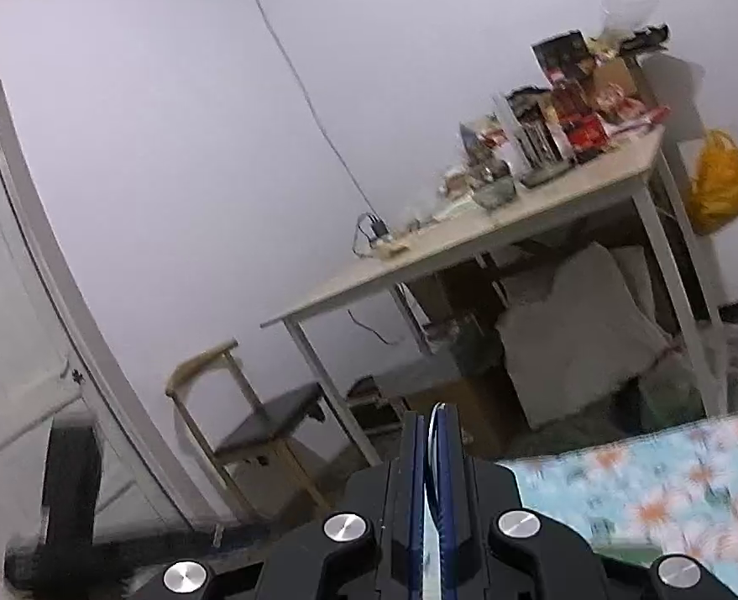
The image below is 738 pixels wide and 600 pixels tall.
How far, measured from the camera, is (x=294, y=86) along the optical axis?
9.145 ft

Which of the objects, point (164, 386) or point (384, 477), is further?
point (164, 386)

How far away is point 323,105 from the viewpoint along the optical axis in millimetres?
2782

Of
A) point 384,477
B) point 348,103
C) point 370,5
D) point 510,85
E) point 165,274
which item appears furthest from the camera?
point 348,103

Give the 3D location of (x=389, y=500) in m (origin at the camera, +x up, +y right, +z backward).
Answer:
(-0.038, 0.003, -0.093)

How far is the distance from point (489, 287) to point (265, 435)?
122.0 cm

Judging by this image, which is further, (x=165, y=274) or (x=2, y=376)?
(x=165, y=274)

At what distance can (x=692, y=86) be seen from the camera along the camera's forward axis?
5.565 feet

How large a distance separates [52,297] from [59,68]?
37.99 inches

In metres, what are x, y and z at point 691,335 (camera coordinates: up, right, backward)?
(-0.078, 0.693, -0.960)

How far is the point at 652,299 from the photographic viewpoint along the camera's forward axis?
1.473 meters

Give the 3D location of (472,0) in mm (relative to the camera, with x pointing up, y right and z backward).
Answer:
(1394, 446, -2079)

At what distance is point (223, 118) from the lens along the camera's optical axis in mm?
2366

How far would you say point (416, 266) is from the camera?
122.9cm

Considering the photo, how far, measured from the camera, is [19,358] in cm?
163.2

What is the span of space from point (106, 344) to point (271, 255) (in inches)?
35.35

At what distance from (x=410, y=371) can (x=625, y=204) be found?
102.0 cm

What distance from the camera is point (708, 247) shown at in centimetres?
148.7

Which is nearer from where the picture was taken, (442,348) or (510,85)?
(442,348)

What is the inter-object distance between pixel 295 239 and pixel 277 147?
51.6 cm

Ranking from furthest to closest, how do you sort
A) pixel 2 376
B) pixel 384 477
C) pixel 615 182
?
1. pixel 2 376
2. pixel 615 182
3. pixel 384 477

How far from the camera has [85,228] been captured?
1738 millimetres

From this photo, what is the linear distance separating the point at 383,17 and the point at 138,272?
1710mm
